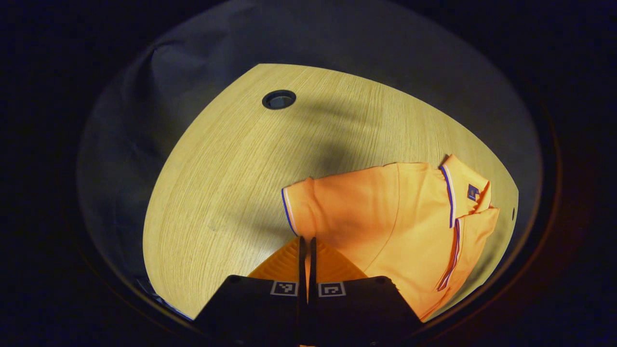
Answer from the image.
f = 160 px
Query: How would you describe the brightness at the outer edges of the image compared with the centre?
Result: The outer edges are very dark, while the centre is brightly lit.
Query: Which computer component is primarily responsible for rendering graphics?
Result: The graphics processing unit
Query: Tell me how far into the scene the wooden table at pixel (227, 182) sits, measured from the camera. Measure in m. Leave out the unit.
Result: 0.174
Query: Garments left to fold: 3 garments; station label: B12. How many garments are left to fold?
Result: 3 garments
Query: Guess how far the orange polo shirt at pixel (386, 221) is from the lens. Measure in m. Leave out the unit.
Result: 0.156
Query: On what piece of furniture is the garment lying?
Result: On a wooden table
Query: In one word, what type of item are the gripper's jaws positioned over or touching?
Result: Shirt
